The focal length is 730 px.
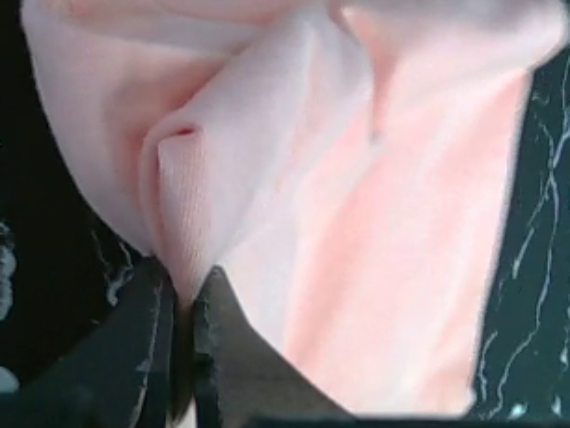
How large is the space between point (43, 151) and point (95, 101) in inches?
2.37

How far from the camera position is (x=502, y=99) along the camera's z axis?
0.314 metres

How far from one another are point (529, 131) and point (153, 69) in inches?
9.80

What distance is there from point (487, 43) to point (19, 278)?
0.194 m

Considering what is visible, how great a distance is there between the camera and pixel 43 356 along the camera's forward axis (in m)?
0.247

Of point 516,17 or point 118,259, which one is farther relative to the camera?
point 516,17

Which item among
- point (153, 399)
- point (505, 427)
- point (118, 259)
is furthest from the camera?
point (118, 259)

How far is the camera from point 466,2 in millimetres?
285

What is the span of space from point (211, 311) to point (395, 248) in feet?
0.646

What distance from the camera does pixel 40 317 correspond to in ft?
0.795

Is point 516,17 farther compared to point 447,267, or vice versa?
point 447,267

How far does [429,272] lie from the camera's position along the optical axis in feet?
1.040

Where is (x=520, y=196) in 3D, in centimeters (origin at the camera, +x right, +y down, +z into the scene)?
(11.9, -0.9, 38.6)

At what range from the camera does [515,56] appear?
11.86 inches

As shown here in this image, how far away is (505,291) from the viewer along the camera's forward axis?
1.312ft

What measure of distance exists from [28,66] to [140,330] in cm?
14.7

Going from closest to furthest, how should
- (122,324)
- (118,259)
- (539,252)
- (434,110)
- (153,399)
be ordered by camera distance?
(153,399), (122,324), (118,259), (434,110), (539,252)

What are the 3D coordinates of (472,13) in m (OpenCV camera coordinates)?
(0.071, -0.077, 0.284)

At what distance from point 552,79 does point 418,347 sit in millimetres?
155

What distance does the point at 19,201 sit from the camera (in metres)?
0.227

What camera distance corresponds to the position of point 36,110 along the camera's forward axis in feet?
0.730

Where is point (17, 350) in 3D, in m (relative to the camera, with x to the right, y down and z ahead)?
(-0.091, 0.047, 0.241)
